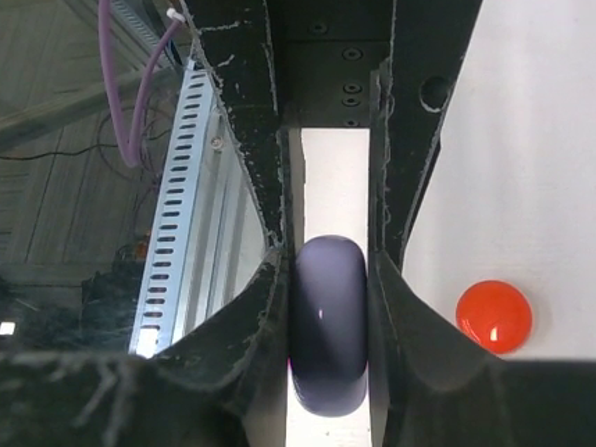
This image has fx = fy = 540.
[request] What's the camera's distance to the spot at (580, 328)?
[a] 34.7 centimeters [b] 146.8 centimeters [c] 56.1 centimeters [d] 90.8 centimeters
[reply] [a]
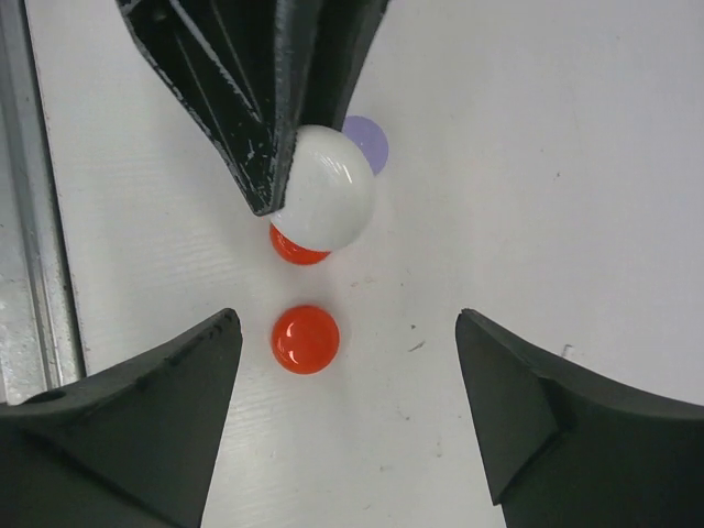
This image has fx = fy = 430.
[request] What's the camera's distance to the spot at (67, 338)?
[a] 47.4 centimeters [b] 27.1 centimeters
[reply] [b]
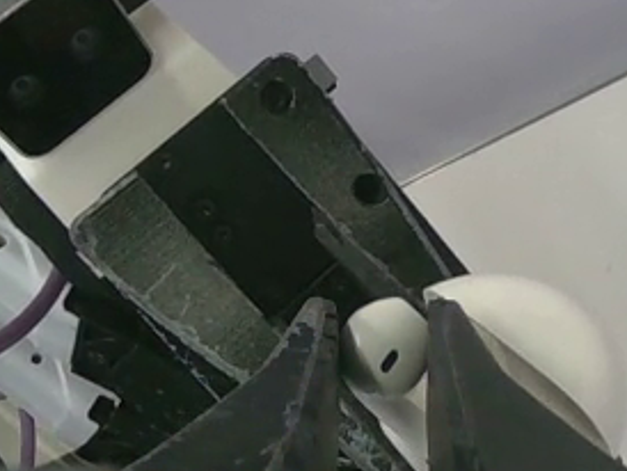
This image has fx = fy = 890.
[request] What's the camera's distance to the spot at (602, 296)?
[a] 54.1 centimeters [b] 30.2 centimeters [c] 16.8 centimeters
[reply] [a]
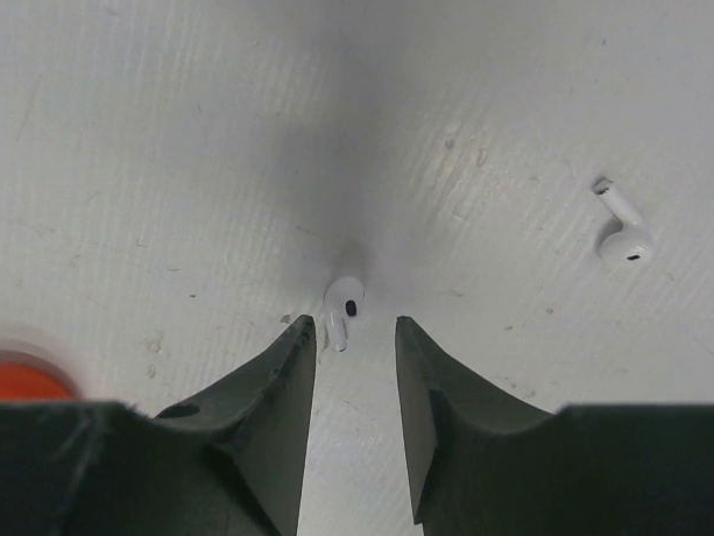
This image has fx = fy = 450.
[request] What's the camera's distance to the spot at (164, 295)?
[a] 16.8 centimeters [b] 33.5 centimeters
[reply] [a]
